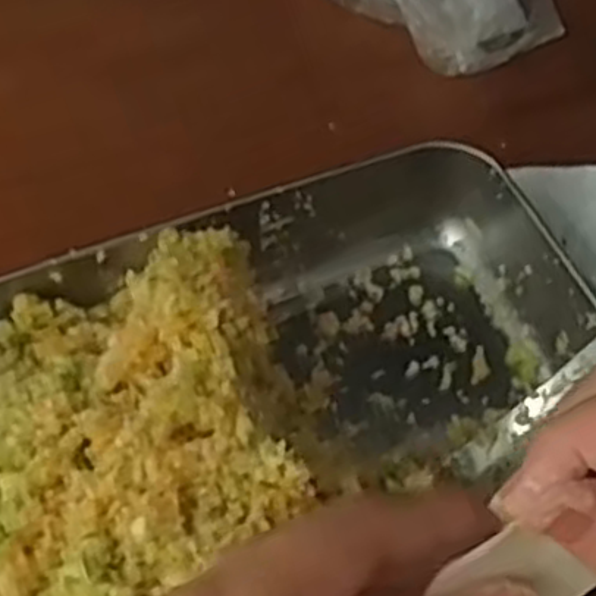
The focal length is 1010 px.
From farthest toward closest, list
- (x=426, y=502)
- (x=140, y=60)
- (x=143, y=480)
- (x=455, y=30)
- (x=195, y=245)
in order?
1. (x=140, y=60)
2. (x=455, y=30)
3. (x=195, y=245)
4. (x=143, y=480)
5. (x=426, y=502)

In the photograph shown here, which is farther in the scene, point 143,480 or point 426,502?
point 143,480

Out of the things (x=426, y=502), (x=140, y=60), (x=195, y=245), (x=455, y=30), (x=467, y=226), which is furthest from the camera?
(x=140, y=60)

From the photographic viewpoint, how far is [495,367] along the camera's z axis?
41.9cm

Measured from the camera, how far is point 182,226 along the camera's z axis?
410mm

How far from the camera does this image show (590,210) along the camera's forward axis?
17.44 inches

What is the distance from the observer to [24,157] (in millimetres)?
500

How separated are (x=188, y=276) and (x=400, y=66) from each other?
0.23 metres

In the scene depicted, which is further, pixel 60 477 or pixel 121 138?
pixel 121 138

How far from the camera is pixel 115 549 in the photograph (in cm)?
31.5

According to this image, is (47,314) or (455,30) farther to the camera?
(455,30)

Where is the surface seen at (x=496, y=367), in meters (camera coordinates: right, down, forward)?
(0.083, 0.029, 0.419)

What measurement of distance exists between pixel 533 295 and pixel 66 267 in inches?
7.50

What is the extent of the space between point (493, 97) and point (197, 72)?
0.526ft

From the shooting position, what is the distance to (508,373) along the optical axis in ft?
1.37

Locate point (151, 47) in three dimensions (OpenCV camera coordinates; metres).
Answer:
(-0.081, -0.139, 0.572)

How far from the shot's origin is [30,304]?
402 mm

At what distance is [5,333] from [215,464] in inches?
4.69

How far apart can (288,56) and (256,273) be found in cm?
17.8

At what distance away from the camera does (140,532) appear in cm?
31.4

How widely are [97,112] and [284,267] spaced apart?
15.5 centimetres

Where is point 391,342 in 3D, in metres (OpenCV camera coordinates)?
(0.040, 0.019, 0.428)

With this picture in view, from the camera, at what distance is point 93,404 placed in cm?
35.2
